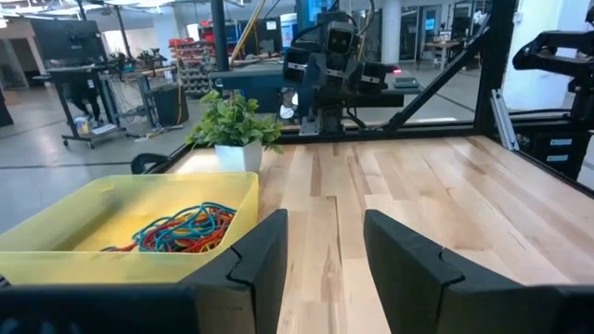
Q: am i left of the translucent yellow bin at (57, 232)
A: No.
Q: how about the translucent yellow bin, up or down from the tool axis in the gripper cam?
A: Down, in the image.
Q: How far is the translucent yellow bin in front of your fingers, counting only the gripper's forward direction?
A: Approx. 7.4 inches.
